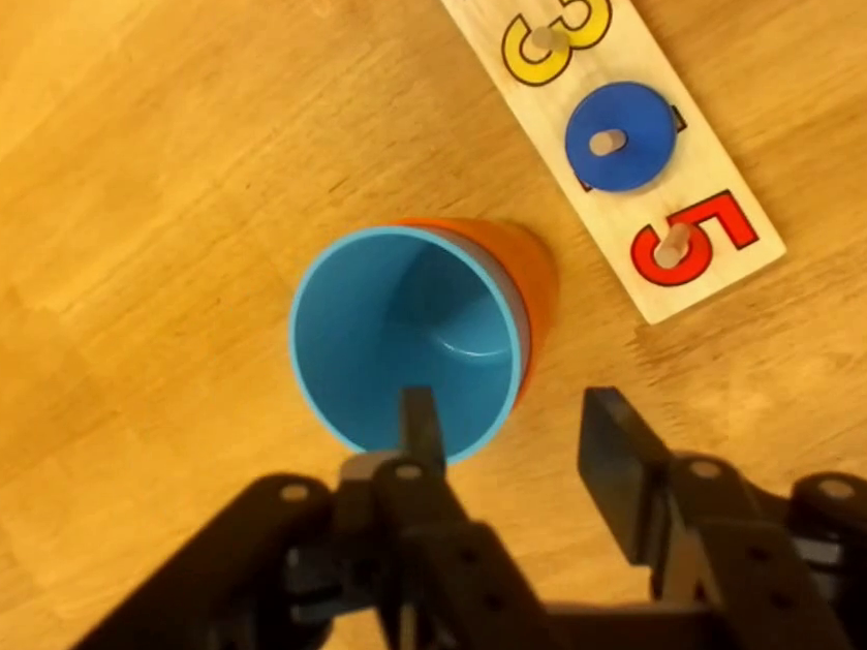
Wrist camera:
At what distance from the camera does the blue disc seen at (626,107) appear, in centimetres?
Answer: Maybe 26.5 cm.
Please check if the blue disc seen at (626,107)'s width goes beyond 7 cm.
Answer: no
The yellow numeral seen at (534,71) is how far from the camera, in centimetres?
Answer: Somewhere near 28.2 cm.
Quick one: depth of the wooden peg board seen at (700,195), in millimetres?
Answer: It's about 272 mm away.
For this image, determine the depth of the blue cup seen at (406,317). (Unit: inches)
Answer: The blue cup seen at (406,317) sits about 12.8 in away.
